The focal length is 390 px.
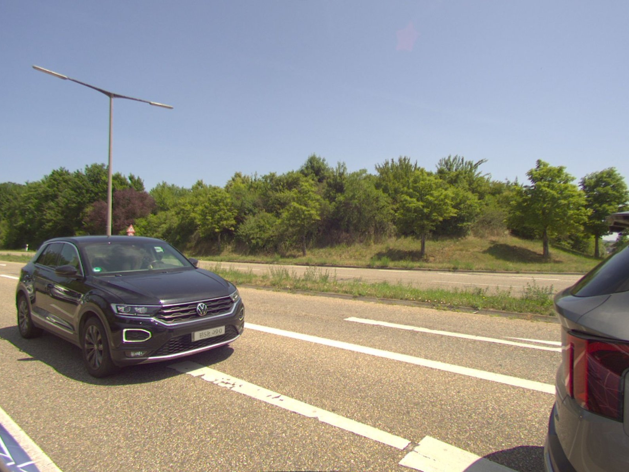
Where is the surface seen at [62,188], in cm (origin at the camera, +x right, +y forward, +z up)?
(-4074, 6246, 738)

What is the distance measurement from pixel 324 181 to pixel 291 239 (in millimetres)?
9869

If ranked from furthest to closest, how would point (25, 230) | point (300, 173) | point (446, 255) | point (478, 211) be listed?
point (25, 230)
point (300, 173)
point (478, 211)
point (446, 255)

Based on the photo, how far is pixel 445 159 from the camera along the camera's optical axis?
41.3 metres

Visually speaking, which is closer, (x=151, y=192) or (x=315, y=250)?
(x=315, y=250)

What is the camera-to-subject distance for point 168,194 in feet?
170

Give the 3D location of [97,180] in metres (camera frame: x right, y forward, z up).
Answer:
(-32.92, 58.60, 8.21)

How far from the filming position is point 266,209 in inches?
1544

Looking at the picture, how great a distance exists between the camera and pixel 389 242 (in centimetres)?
3175

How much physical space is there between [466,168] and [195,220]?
2782 cm

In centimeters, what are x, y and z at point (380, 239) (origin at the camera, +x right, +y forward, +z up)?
(541, 3236, -27)

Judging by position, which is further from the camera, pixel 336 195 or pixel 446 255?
pixel 336 195

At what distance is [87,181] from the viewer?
59.6 m

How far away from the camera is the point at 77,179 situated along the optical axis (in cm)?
5832

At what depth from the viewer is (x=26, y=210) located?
69315 millimetres

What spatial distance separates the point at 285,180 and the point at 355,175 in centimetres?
930

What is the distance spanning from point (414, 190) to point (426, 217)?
2.05 meters

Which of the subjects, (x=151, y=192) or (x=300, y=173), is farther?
(x=151, y=192)

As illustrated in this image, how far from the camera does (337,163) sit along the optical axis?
3499cm

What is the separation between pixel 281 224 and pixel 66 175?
51820 mm

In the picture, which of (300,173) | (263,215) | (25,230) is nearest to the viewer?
(263,215)

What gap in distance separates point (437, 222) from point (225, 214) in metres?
19.8

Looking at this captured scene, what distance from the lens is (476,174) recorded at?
36.0m
